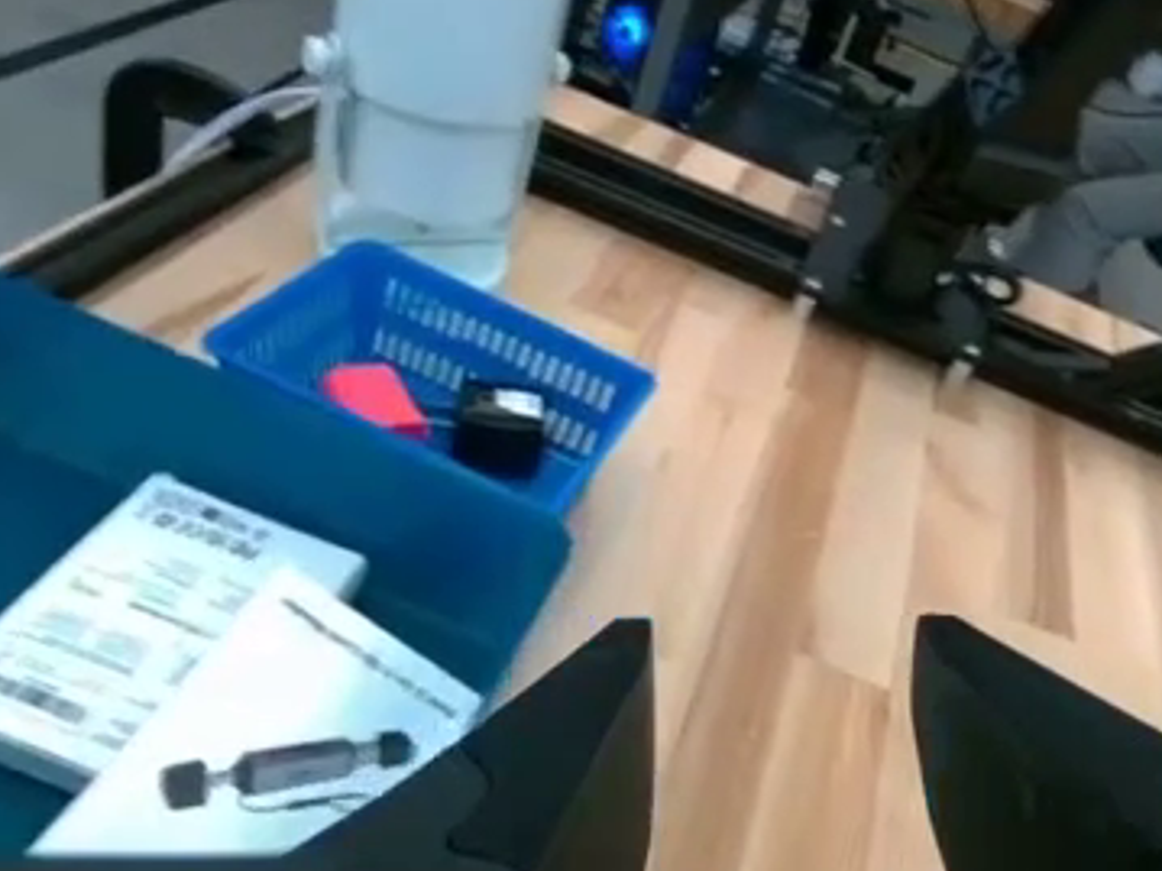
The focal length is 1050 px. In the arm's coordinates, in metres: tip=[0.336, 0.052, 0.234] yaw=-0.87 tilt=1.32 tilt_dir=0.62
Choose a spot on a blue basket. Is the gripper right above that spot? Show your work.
Blue basket: at (581, 393)
Going straight down, the gripper lands: below the image
Error right in the image ≈ -0.012 m
Error up in the image ≈ 0.336 m
Image right, in the arm's axes = (cos(yaw), sin(yaw)) = (cos(-0.87), sin(-0.87)) = (0.645, -0.764)
Image up, in the arm's axes = (-sin(yaw), cos(yaw)) = (0.764, 0.645)
Move = error right · image right + error up · image up = -0.012 · (0.645, -0.764) + 0.336 · (0.764, 0.645) = (0.249, 0.226) m
Target = tip + move = (0.336, 0.052) + (0.249, 0.226) = (0.585, 0.278) m
Length of the move = √(0.249² + 0.226²) = 0.336 m
Lined up (within 0.02 m)? 0.336 ≥ 0.02, so no
